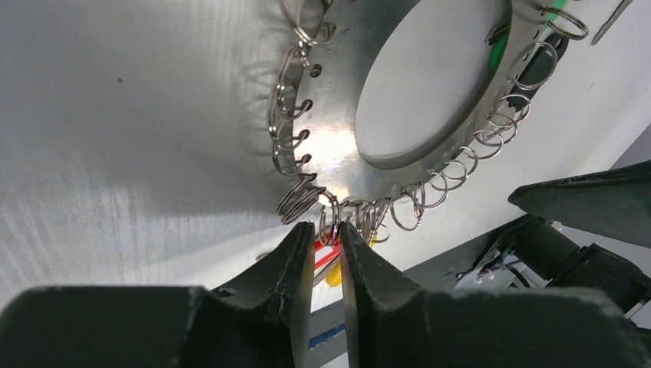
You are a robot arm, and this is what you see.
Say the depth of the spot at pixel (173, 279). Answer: 4.8in
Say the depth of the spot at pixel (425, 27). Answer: 4.5in
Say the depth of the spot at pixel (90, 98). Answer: 2.8in
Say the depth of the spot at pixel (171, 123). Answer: 3.4in
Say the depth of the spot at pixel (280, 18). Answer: 3.4in
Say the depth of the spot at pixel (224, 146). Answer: 3.9in
